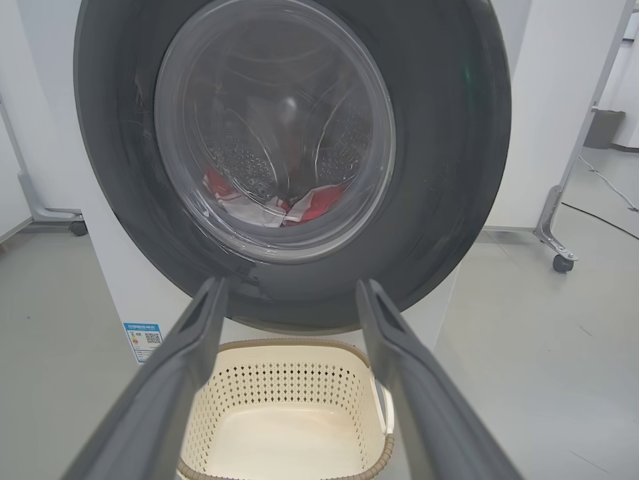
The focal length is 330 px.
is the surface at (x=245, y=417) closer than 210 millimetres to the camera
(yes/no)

no

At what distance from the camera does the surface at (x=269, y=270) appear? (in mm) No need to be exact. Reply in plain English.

The camera is separated from the surface at (x=269, y=270) by 411 millimetres.

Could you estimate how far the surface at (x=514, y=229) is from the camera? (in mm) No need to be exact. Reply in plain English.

The surface at (x=514, y=229) lies at roughly 1089 millimetres from the camera.

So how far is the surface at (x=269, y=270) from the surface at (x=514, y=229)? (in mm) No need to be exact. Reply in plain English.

The real-world distance between the surface at (x=269, y=270) and the surface at (x=514, y=229) is approximately 973 millimetres.

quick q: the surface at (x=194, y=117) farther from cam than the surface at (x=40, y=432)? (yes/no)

no

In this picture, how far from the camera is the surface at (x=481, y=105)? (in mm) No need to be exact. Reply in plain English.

Seen from the camera, the surface at (x=481, y=105) lies at a depth of 250 millimetres.

